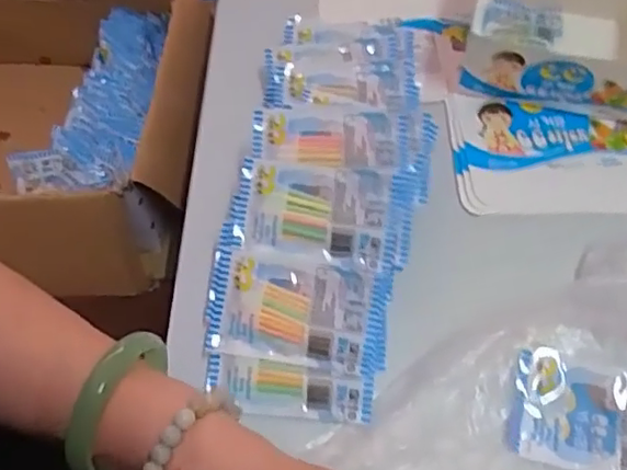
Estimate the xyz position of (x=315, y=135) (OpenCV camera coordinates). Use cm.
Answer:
(0.1, -6.7, 42.4)

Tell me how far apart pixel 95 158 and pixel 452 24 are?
390 millimetres

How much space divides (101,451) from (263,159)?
7.89 inches

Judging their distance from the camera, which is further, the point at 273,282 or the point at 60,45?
the point at 60,45

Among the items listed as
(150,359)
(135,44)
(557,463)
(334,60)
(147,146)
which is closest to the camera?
(150,359)

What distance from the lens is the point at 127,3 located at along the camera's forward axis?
741 mm

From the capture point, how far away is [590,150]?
478 mm

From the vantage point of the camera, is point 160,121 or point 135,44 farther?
point 135,44

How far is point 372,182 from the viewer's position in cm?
41.2

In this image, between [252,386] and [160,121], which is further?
[160,121]

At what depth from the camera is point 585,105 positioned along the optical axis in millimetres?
476

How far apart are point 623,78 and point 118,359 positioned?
0.378 m

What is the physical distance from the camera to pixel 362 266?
1.321 ft

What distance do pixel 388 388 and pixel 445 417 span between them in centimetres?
4.2

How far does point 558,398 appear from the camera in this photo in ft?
1.282

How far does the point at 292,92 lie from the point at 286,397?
22.0 cm

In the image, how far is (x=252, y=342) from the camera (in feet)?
1.321

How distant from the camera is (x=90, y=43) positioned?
79.0cm

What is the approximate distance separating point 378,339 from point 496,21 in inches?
11.60

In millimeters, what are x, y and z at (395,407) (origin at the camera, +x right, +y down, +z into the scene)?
(50, 105, 392)

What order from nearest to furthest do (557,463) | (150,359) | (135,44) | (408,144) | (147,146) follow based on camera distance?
(150,359) → (557,463) → (408,144) → (147,146) → (135,44)

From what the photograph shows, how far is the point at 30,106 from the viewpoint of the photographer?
798mm

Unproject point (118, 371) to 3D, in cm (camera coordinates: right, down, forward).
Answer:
(-9.8, 6.9, 32.3)
